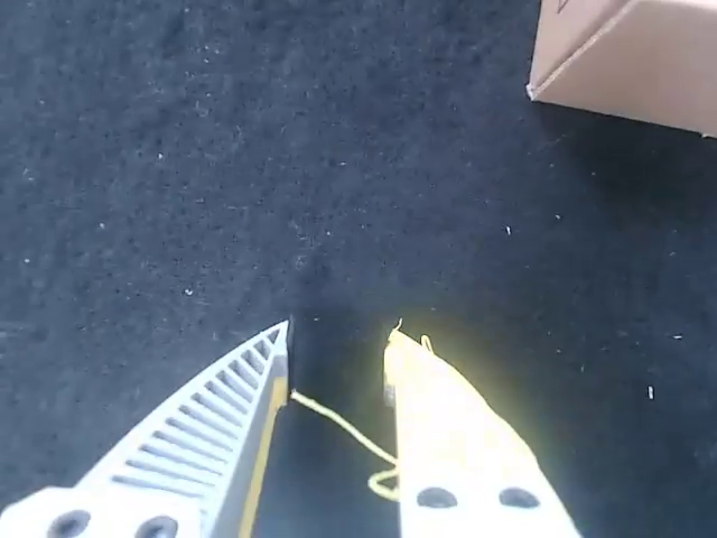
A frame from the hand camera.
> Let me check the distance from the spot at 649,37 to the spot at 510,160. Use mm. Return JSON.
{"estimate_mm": 47}
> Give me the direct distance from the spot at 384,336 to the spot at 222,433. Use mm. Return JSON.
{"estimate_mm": 57}
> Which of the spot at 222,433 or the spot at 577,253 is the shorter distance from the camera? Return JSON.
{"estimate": "spot at 222,433"}
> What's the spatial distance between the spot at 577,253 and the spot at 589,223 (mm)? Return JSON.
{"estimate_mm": 9}
